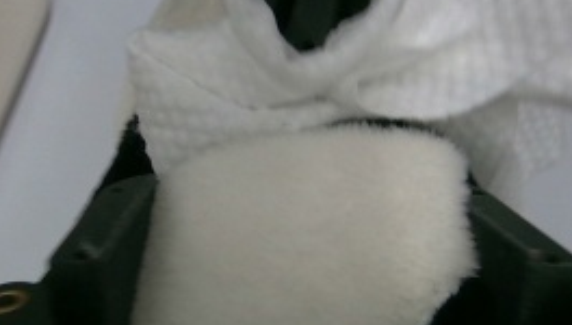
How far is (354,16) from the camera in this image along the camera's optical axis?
0.102 meters

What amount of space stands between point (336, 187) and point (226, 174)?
0.023 metres

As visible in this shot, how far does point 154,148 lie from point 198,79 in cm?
1.8

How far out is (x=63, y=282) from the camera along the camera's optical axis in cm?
6.5

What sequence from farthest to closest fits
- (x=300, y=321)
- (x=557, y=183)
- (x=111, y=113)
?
(x=111, y=113), (x=557, y=183), (x=300, y=321)

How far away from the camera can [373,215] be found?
9.2 cm

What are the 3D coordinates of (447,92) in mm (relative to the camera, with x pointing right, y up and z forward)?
(33, 14, 99)

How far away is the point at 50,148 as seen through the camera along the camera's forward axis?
248 millimetres

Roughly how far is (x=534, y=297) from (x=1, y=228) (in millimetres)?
247

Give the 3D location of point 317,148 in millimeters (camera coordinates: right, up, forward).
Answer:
(6, 3, 99)

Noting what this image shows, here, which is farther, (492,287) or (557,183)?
(557,183)

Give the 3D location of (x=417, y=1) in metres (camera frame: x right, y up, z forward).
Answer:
(0.027, 0.033, 0.100)

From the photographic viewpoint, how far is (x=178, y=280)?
77 millimetres

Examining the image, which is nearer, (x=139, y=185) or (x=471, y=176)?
(x=139, y=185)

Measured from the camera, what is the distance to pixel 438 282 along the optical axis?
7.4cm

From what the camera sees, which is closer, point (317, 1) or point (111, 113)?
point (317, 1)

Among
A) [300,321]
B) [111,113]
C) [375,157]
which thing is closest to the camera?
[300,321]

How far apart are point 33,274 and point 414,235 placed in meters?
0.209

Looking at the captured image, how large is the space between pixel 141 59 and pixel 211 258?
0.048 meters

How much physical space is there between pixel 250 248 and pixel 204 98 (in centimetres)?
3.7

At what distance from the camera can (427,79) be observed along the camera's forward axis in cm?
10.0

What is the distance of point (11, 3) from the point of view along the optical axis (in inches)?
9.60

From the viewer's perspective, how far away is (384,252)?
76 mm
